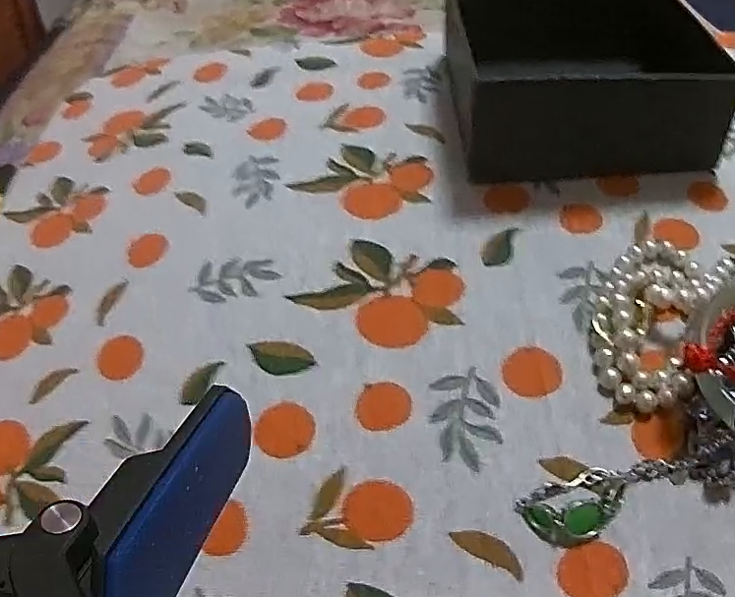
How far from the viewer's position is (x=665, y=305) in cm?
20.1

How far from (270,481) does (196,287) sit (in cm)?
9.3

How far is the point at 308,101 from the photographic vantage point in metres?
0.327

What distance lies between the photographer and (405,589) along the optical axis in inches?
6.48

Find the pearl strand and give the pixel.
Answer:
(639, 335)

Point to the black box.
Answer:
[589,85]

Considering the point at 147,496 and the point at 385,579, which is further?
the point at 385,579

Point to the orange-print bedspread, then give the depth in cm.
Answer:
[319,296], 23.8 cm

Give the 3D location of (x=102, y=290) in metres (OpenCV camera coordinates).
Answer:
(-0.118, 0.000, 0.251)

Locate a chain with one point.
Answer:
(575,517)

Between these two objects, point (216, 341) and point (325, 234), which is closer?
point (216, 341)

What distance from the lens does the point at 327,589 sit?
167 mm

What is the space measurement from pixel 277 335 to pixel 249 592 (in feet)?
0.316

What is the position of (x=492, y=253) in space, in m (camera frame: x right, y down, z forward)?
(0.051, -0.018, 0.243)

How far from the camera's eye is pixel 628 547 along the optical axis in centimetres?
16.2

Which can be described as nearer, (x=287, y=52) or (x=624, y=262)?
(x=624, y=262)

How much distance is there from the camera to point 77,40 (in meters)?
0.984

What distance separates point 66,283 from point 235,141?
117 millimetres

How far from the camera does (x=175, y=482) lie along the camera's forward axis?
0.295 ft

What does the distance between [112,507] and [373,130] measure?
255 mm

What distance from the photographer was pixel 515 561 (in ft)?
0.544
